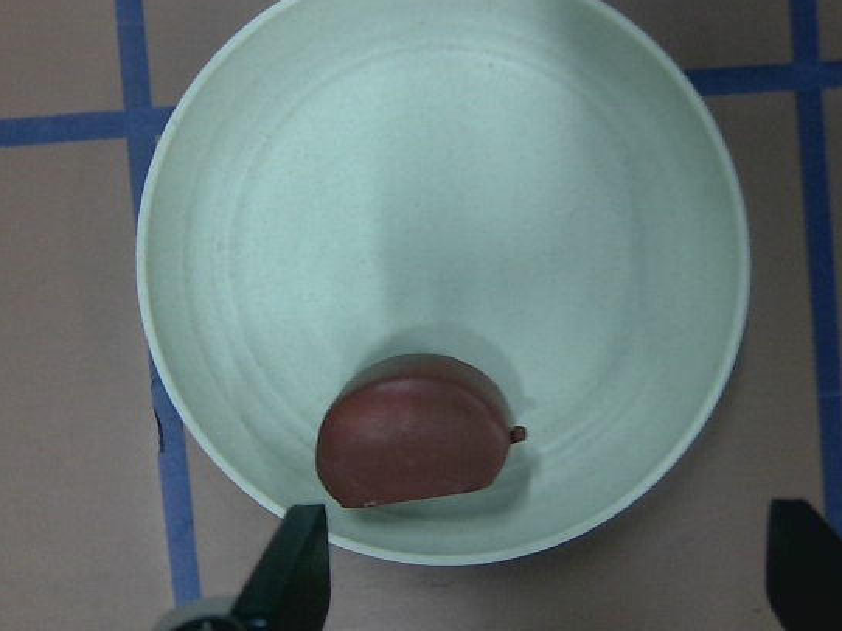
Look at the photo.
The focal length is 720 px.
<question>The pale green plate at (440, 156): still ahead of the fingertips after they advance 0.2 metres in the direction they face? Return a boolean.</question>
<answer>False</answer>
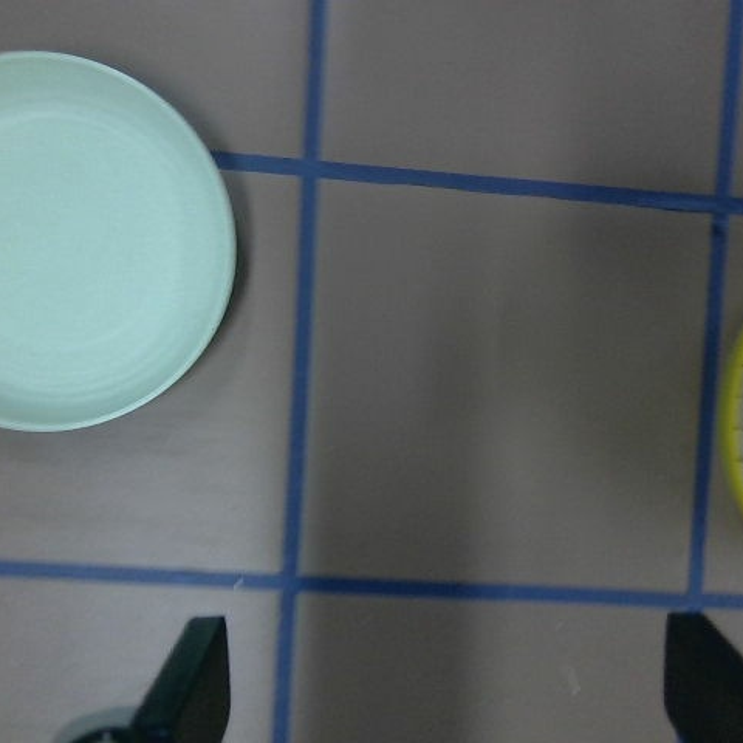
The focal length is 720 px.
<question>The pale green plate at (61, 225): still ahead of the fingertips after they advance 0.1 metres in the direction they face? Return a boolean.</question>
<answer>True</answer>
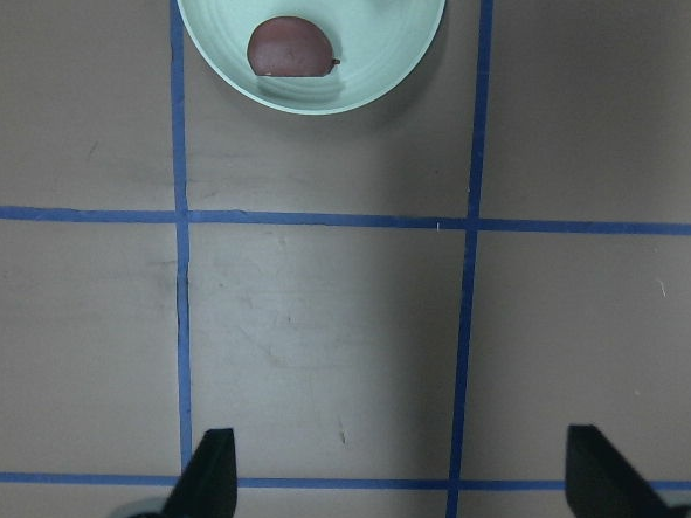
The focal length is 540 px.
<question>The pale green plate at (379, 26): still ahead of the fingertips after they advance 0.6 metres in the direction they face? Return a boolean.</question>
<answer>False</answer>
